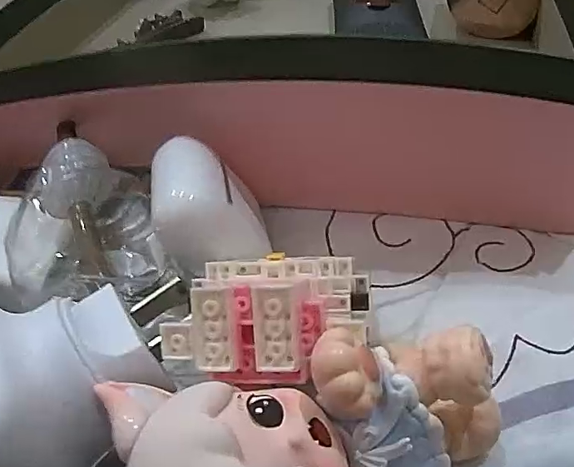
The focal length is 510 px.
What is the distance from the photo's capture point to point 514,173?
0.14 metres

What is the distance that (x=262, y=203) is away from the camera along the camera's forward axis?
0.561 feet

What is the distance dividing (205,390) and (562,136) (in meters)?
0.11

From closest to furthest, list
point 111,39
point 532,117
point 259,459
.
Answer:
point 259,459 < point 532,117 < point 111,39

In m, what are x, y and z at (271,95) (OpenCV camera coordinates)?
(-0.005, -0.039, 0.140)

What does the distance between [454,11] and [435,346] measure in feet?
0.66

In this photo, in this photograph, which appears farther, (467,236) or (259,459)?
(467,236)

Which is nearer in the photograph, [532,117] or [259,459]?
[259,459]

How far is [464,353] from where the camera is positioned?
0.09 meters

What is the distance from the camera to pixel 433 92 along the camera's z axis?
4.97 inches

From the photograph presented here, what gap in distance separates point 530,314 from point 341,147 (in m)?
0.07

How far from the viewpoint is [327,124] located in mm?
143

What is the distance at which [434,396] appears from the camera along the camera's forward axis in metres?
0.09

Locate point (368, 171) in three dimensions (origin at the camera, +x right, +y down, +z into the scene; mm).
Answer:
(24, -19, 150)

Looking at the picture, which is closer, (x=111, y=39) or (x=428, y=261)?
(x=428, y=261)

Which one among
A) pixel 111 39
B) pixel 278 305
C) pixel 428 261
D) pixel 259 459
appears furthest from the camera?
pixel 111 39

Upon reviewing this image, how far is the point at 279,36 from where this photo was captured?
13.0 centimetres

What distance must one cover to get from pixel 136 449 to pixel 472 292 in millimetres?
98

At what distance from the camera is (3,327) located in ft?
0.30

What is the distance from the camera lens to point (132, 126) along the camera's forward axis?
0.16 metres

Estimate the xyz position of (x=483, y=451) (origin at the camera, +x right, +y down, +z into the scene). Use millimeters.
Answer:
(42, 47, 97)

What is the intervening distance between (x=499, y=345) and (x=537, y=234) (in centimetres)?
4.5

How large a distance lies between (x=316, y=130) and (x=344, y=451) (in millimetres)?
91
